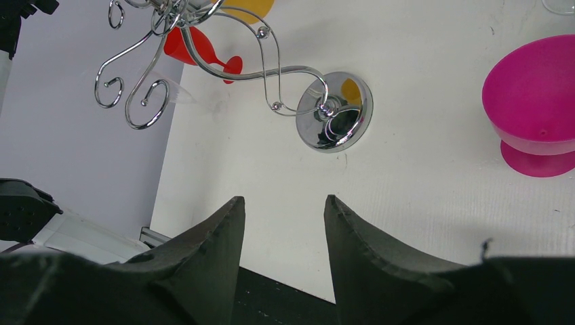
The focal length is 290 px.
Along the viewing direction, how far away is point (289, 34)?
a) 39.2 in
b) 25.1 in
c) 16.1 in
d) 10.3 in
b
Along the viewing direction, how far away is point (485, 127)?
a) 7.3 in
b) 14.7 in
b
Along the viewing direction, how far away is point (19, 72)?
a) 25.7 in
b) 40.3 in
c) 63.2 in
a
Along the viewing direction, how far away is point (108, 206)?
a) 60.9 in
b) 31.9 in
b
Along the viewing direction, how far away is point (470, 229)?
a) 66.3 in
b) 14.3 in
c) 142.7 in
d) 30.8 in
b
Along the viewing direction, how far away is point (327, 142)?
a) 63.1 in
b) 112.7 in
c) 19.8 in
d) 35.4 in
c
